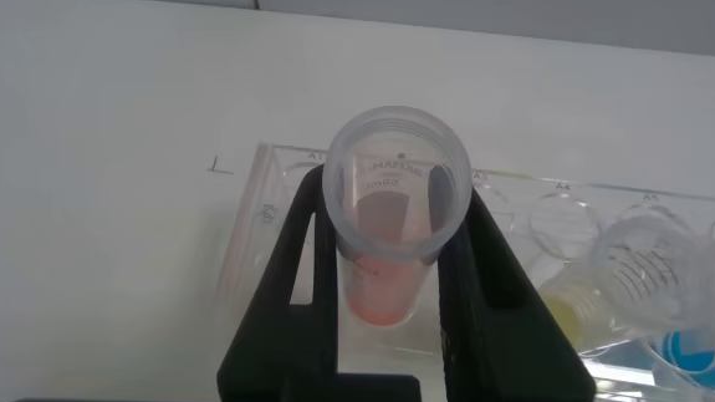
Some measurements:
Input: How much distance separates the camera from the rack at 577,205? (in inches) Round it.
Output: 10 inches
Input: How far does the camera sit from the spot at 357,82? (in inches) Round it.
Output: 12 inches
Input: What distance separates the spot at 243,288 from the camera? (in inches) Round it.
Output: 9 inches
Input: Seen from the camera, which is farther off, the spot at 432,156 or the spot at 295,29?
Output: the spot at 295,29
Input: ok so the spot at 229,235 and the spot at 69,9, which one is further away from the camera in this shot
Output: the spot at 69,9
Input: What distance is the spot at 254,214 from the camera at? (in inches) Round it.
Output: 10 inches
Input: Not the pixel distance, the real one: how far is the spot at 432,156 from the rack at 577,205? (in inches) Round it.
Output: 7 inches
